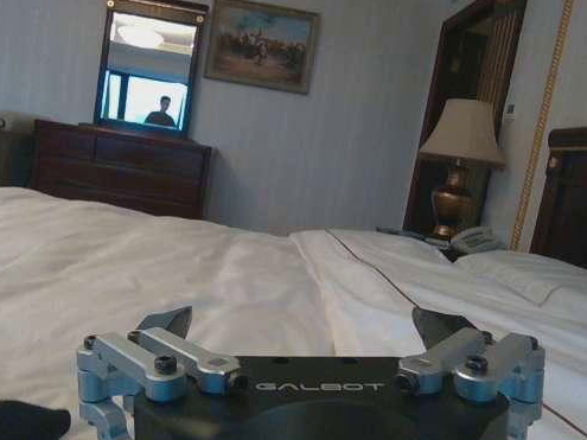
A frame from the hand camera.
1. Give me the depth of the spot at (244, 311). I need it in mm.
Looks like 804 millimeters.
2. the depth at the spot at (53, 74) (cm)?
Close to 339.0 centimeters.
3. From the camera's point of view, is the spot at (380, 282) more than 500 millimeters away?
yes
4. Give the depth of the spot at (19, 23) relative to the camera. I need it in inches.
Roughly 130.6 inches.
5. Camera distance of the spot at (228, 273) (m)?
Its depth is about 1.002 meters.
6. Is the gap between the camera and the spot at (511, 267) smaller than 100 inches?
yes
